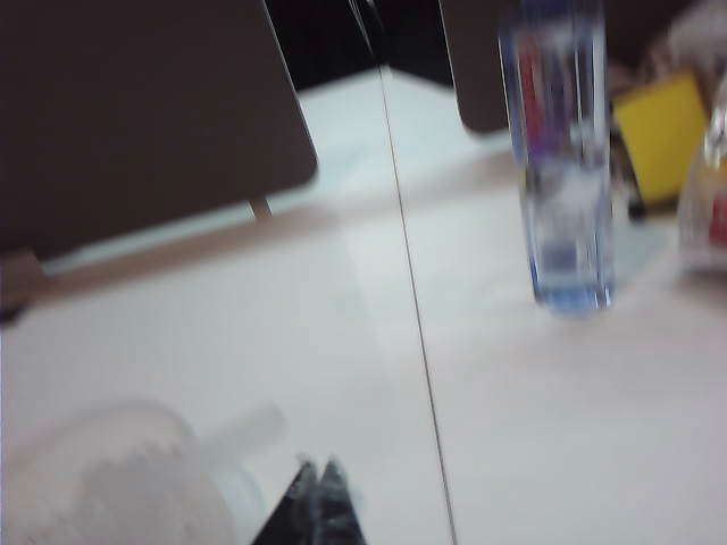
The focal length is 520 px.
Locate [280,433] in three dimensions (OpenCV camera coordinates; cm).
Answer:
(-6.6, 12.0, 38.2)

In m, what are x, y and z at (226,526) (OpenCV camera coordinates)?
(-0.091, 0.162, 0.329)

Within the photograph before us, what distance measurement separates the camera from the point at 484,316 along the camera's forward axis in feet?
1.402

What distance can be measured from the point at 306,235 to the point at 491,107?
0.286 m

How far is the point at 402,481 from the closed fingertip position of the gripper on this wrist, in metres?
0.244

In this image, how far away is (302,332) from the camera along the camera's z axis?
18.89 inches

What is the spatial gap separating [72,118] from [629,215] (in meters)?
0.660

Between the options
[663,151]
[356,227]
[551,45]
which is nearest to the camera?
[551,45]

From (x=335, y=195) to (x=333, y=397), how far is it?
40.1 centimetres

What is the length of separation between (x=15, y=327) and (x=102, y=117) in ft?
0.956

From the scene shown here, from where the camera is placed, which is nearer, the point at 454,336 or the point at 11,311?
the point at 454,336

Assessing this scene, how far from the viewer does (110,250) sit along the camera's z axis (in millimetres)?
790

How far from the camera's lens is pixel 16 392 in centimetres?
53.1

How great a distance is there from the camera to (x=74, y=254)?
78.3cm

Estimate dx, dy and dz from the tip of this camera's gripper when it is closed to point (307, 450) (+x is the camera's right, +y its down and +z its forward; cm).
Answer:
(-3.5, 8.8, 26.5)

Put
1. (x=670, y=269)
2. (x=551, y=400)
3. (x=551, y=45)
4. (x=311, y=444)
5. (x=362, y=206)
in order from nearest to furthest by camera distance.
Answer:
(x=551, y=45)
(x=551, y=400)
(x=311, y=444)
(x=670, y=269)
(x=362, y=206)

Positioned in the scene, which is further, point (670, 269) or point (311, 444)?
point (670, 269)

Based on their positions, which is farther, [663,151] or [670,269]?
[663,151]

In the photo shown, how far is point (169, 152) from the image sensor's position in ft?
2.241

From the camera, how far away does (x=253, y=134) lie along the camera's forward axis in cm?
67.0

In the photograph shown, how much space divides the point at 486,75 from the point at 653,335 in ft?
1.313

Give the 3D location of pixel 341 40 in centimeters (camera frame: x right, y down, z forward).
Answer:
(-11.4, -91.3, 205.3)

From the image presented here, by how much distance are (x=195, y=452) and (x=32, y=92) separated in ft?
1.716

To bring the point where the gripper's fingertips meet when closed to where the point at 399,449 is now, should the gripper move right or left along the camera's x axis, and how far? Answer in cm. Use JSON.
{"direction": "right", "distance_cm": 2.8}

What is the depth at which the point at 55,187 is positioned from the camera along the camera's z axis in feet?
2.329

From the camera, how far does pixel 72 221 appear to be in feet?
2.423

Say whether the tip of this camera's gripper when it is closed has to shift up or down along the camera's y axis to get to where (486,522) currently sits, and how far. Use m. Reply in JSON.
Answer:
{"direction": "down", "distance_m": 0.101}
